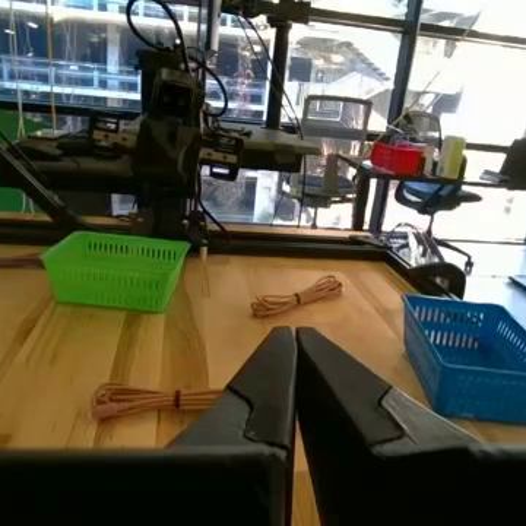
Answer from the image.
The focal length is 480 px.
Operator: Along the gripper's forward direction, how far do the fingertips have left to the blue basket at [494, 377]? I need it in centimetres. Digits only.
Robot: 23
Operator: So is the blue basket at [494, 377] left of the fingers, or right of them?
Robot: right
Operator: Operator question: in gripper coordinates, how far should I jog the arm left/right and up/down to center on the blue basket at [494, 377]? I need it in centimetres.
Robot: 18 right / 16 down
